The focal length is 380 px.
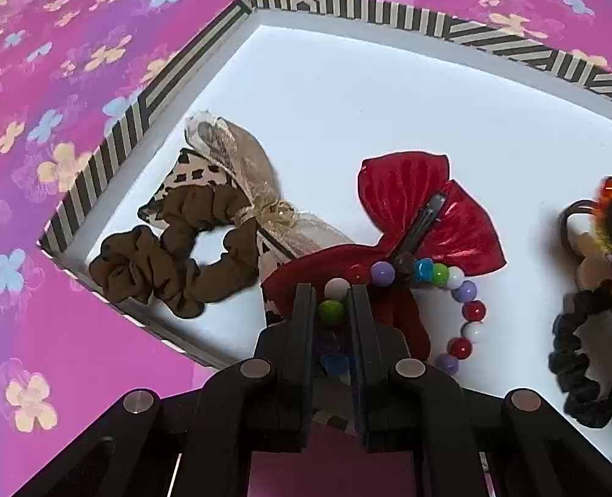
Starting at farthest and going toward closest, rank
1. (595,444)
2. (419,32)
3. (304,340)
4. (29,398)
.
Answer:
(419,32)
(29,398)
(595,444)
(304,340)

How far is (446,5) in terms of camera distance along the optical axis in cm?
24.5

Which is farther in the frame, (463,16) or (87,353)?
(463,16)

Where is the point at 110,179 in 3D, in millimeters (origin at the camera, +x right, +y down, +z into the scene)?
(-108, -35, 186)

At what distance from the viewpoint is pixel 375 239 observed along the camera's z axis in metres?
0.174

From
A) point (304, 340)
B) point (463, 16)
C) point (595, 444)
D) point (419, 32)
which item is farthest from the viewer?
point (463, 16)

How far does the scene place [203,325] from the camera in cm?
16.5

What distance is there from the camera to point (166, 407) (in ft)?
0.248

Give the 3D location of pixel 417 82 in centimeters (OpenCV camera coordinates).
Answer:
(6.9, -10.2, 21.1)

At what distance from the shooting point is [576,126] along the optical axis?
0.606 ft

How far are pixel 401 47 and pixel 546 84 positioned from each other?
0.102 meters

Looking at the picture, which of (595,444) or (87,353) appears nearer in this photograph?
(595,444)

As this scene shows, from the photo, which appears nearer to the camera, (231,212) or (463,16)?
(231,212)

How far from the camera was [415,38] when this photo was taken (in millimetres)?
211

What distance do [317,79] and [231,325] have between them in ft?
0.515

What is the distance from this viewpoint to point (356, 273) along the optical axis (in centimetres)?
14.0

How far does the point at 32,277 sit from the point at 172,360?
115mm

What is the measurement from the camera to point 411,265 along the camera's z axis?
0.141 m

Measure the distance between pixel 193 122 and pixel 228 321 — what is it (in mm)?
103

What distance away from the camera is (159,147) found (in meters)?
0.210

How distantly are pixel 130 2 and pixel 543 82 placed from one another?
412mm

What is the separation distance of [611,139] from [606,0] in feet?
0.875

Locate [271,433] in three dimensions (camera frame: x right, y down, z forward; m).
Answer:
(-0.008, 0.039, 0.073)
